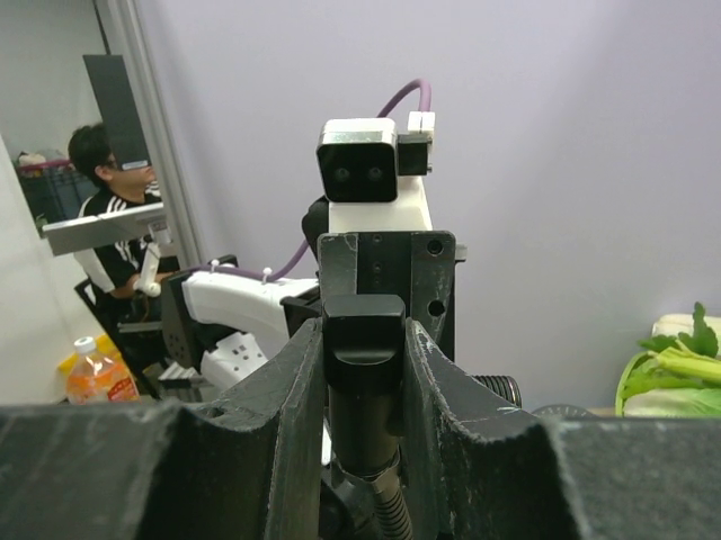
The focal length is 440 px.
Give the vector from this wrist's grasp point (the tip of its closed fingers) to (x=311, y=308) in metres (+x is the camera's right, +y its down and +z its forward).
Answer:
(-0.046, 0.009, 0.218)

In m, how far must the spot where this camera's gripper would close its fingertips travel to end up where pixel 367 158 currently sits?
0.11

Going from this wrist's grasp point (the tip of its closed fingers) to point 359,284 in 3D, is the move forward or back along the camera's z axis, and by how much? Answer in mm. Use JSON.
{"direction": "forward", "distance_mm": 89}

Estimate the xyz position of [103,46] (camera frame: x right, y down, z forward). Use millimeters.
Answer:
(-2172, -1880, 3568)

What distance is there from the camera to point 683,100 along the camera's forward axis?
0.60m

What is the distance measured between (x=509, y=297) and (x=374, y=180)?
54.0 centimetres

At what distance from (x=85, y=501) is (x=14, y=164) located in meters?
3.60

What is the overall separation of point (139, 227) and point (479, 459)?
119.3cm

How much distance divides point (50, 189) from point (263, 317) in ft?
10.69

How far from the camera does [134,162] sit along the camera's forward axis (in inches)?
37.67

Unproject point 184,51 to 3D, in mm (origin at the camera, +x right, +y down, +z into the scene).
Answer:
(-281, -343, 666)

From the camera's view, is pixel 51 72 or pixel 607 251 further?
pixel 51 72

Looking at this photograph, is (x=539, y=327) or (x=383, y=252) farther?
(x=539, y=327)

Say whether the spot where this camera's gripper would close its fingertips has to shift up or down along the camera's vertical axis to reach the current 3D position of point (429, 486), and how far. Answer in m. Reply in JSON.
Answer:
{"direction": "down", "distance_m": 0.017}

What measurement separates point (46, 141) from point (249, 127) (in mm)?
3183

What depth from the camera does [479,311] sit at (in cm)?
73.7

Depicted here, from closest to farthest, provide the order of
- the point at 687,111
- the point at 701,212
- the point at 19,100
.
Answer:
the point at 687,111 < the point at 701,212 < the point at 19,100

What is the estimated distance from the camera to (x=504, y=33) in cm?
60.4

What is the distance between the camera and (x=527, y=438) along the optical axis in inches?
1.49

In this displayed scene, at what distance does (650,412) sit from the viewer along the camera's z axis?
538 millimetres

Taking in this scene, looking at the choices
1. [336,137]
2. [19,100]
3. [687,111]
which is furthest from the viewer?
[19,100]

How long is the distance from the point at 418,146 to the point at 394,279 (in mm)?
72

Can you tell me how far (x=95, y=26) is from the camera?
3.52 m

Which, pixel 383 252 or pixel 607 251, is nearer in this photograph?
pixel 383 252

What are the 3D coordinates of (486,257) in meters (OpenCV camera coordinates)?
(0.186, -0.032, 0.707)

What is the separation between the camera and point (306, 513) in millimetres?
86

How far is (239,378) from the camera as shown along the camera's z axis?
510 millimetres
